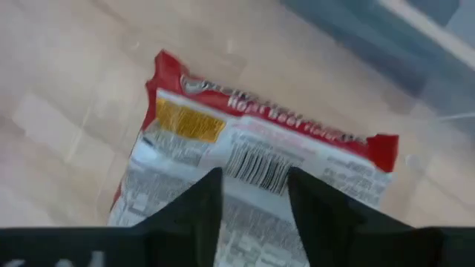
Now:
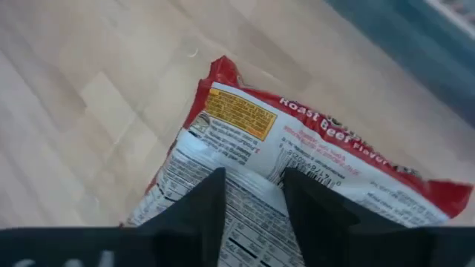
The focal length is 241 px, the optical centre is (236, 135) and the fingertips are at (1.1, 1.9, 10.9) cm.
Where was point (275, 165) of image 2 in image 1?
[229, 160]
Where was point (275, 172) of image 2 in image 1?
[230, 166]
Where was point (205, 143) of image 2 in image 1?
[159, 152]
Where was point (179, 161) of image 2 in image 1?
[136, 172]
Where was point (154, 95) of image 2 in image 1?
[96, 108]
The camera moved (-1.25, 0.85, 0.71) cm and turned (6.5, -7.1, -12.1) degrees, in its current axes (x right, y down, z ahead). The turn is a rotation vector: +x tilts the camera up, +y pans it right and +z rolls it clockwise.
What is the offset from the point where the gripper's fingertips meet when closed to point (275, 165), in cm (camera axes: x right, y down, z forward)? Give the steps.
In image 1: (229, 160)
Lens distortion: small
Without the rotation = (229, 160) rotated by (-6.5, 7.1, 12.1) degrees = (251, 189)
Disparity in x = 251 − 275 = -24 px
Pixels from centre = 251 − 236 = 15 px
Depth = (focal length × move right − pixels from centre × move ahead) / disparity = (241 × (-1.25) − 15 × 0.71) / (-24) = (-301.25 − 10.65) / (-24) = -311.9 / (-24) = 13.0 cm
Right of the camera = (x − centre x) × depth / focal length = (275 − 236) × 13.0 / 241 = 2.1 cm
Down from the camera = (y − centre y) × depth / focal length = (165 − 135) × 13.0 / 241 = 1.6 cm
From the fingertips = (right, down, depth) − fingertips = (2.1, 1.6, 13.0) − (1.1, 1.9, 10.9) = (1.0, -0.3, 2.1) cm
Between the fingers? no
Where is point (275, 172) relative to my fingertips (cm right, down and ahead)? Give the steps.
In image 1: (230, 166)
Lens distortion: small
Without the rotation = (230, 166) rotated by (-6.5, 7.1, 12.1) degrees = (250, 195)
Disparity in x = 250 − 275 = -25 px
Pixels from centre = 250 − 236 = 14 px
Depth = (focal length × move right − pixels from centre × move ahead) / disparity = (241 × (-1.25) − 14 × 0.71) / (-25) = (-301.25 − 9.94) / (-25) = -311.19 / (-25) = 12.4 cm
Right of the camera = (x − centre x) × depth / focal length = (275 − 236) × 12.4 / 241 = 2.0 cm
Down from the camera = (y − centre y) × depth / focal length = (172 − 135) × 12.4 / 241 = 1.9 cm
From the fingertips = (right, down, depth) − fingertips = (2.0, 1.9, 12.4) − (1.1, 1.9, 10.9) = (0.9, 0.0, 1.5) cm
Between the fingers? maybe
